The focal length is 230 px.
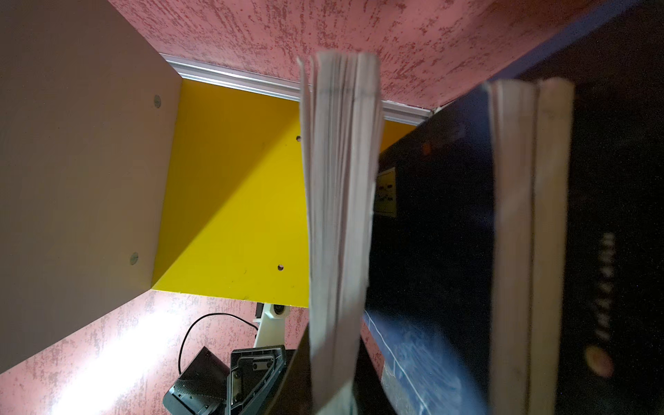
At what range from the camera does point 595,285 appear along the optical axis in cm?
6.1

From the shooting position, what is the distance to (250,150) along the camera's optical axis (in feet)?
0.784

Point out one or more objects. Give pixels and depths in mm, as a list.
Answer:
- red textured wall (119,345): 569 mm

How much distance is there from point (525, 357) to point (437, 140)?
0.077 meters

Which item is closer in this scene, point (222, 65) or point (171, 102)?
point (171, 102)

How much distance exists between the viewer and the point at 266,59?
1.432 ft

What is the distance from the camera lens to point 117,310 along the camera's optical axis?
560mm

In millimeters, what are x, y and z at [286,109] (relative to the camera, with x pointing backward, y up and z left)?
(-243, 91, 43)

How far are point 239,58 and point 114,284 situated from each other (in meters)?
0.417

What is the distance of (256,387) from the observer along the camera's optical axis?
23.5 centimetres

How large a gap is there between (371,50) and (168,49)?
0.402 metres

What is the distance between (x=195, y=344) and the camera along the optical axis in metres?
0.586

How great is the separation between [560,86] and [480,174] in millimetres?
31

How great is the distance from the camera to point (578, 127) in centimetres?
6.8

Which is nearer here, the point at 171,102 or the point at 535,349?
the point at 535,349

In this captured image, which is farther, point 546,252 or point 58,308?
point 58,308

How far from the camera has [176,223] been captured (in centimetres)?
23.3

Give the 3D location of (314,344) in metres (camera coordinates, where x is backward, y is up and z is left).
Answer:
(-0.063, -0.036, 0.004)
